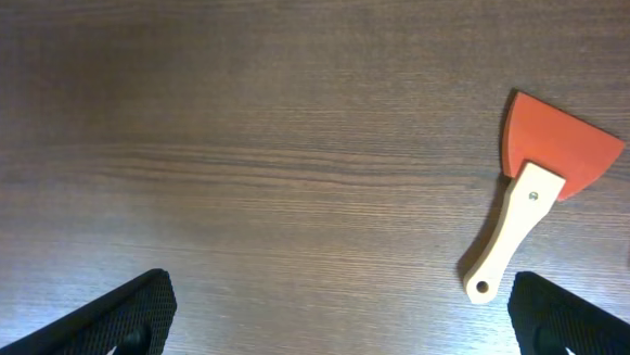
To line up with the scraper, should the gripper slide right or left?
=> right
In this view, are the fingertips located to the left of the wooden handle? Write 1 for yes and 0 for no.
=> 1
